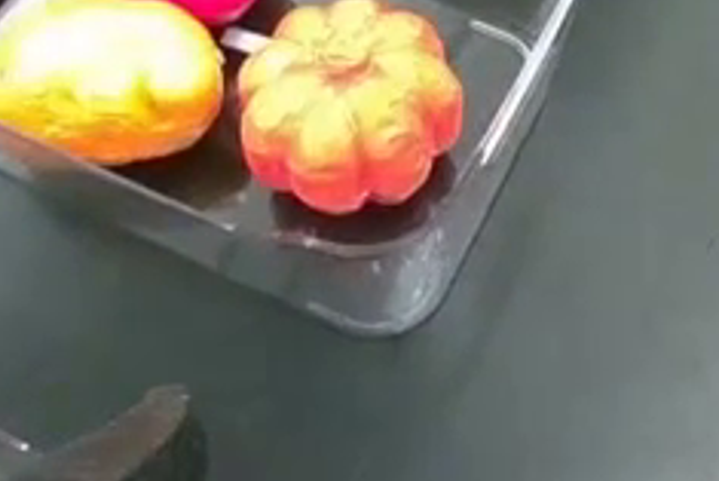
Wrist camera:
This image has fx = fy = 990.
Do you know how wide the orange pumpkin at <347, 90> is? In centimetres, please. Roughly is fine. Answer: 8cm
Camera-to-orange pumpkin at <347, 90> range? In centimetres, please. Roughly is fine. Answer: 34cm
